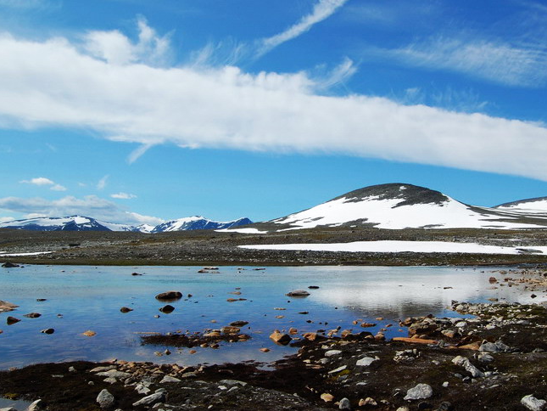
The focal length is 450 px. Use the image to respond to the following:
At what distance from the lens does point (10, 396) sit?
1324 cm

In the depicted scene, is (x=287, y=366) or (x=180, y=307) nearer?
(x=287, y=366)

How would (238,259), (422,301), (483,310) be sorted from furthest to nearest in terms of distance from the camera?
(238,259)
(422,301)
(483,310)

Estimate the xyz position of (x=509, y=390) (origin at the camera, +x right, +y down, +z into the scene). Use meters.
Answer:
(6.05, 4.75, 11.28)

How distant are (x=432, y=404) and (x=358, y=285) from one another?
2939 centimetres

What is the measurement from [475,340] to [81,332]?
1777 cm

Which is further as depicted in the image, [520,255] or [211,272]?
[520,255]

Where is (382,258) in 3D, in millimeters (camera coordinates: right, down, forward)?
(17524, 8601, 71817)

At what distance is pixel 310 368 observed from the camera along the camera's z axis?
613 inches

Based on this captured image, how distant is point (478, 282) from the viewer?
42677mm

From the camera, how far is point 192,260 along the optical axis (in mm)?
71788

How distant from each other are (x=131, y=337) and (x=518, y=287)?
32137mm

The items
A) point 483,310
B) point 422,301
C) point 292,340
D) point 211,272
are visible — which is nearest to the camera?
point 292,340

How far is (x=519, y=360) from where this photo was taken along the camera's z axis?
1391 cm

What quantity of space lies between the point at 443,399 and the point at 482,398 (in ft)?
3.24

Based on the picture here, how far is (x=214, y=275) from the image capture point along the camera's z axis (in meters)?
50.7

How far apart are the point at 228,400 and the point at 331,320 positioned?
1328 centimetres

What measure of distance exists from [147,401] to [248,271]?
43788 millimetres

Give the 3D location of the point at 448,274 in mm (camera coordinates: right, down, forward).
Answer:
(20025, 7958, 50678)

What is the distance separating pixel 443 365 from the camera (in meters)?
14.1

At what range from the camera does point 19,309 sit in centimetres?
2839

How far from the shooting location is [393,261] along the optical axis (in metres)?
67.8

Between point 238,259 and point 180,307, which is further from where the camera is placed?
point 238,259
